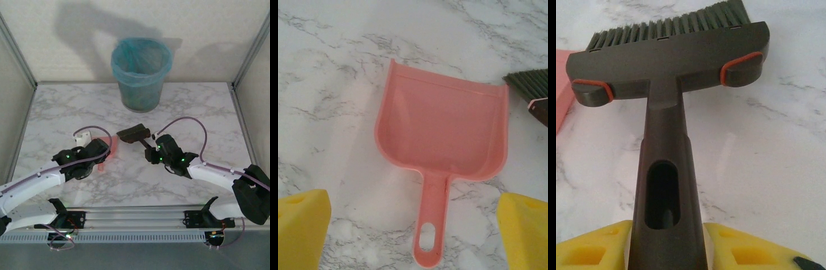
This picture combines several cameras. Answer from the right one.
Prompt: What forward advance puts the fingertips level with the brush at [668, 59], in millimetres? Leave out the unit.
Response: 95

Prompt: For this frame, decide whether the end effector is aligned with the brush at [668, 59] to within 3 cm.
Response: No.

